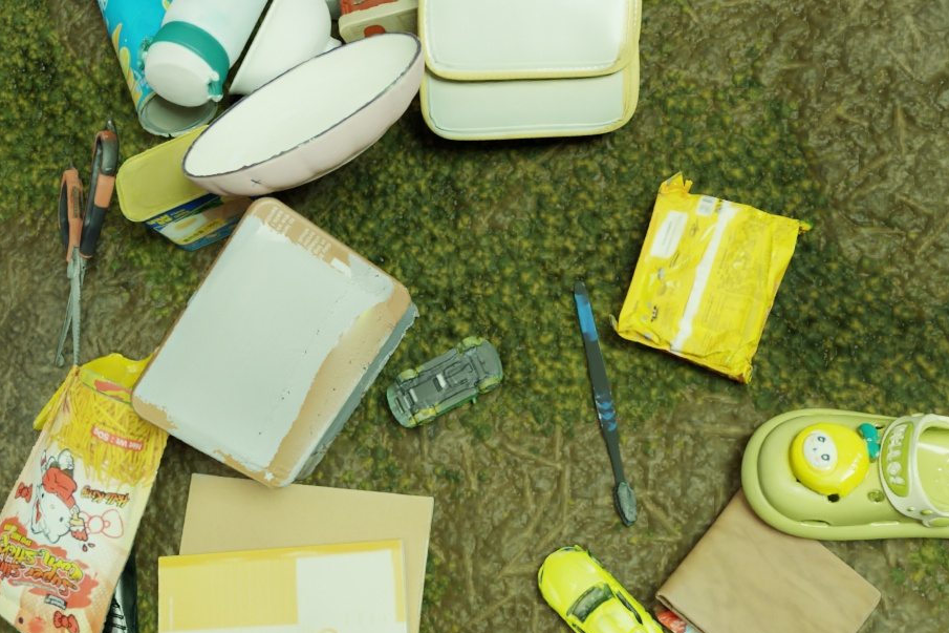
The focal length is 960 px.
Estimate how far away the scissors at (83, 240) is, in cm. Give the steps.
Opposite edges: (96, 134), (56, 366)
Physical size across the line of sight ≈ 19.8 cm
Size in the image = √((96 − 56)² + (366 − 134)²) = 235 px
Depth = focal length × physical size ÷ size in the image = 960 × 19.8 ÷ 235 = 80.9 cm
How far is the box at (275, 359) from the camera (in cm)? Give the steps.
Opposite edges: (341, 241), (203, 453)
Physical size across the line of sight ≈ 18.5 cm
Size in the image = √((341 − 203)² + (453 − 241)²) = 253 px
Depth = focal length × physical size ÷ size in the image = 960 × 18.5 ÷ 253 = 70.2 cm
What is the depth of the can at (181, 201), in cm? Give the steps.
Opposite edges: (147, 149), (208, 244)
Physical size across the line of sight ≈ 9.3 cm
Size in the image = √((208 − 147)² + (244 − 149)²) = 113 px
Depth = focal length × physical size ÷ size in the image = 960 × 9.3 ÷ 113 = 79.0 cm
